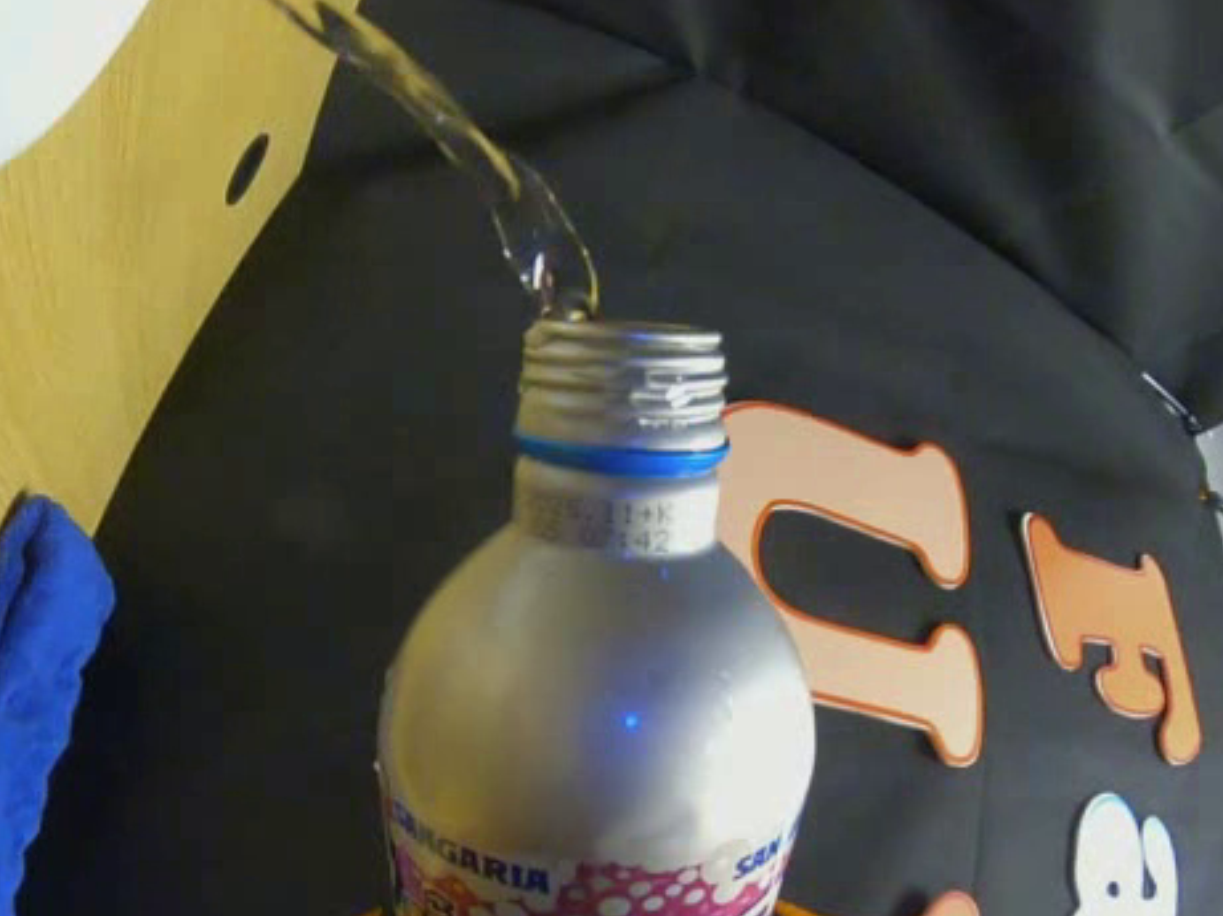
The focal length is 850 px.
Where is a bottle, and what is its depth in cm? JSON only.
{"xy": [592, 723], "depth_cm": 9.0}
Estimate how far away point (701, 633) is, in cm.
9.5
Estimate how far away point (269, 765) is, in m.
0.46
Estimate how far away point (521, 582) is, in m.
0.10
